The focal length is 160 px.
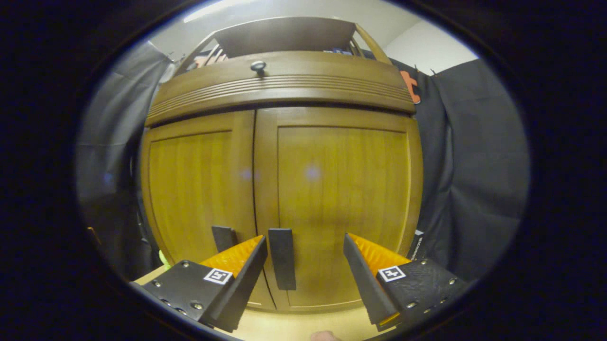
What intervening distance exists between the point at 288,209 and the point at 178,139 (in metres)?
0.233

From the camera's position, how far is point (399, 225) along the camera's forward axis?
21.4cm

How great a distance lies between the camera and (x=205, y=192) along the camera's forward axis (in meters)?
0.200

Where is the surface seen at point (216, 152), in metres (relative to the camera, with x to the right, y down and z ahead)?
(-0.131, -0.037, 0.199)

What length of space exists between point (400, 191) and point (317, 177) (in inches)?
5.56

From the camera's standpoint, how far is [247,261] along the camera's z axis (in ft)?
0.308

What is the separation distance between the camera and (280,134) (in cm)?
20.4

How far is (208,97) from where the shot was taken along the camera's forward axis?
0.185m

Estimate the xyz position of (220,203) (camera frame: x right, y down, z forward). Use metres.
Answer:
(-0.127, 0.050, 0.202)

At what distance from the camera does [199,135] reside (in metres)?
0.195

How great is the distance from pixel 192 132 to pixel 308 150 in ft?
0.646

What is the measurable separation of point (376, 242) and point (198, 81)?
0.464m

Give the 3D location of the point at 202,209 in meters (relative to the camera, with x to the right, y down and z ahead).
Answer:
(-0.163, 0.064, 0.200)

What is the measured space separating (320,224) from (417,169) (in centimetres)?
19.4

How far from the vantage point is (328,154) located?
0.208 metres

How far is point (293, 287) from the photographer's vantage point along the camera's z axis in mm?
185

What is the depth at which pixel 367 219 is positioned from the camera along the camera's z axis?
0.211 meters

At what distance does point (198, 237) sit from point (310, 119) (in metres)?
0.293
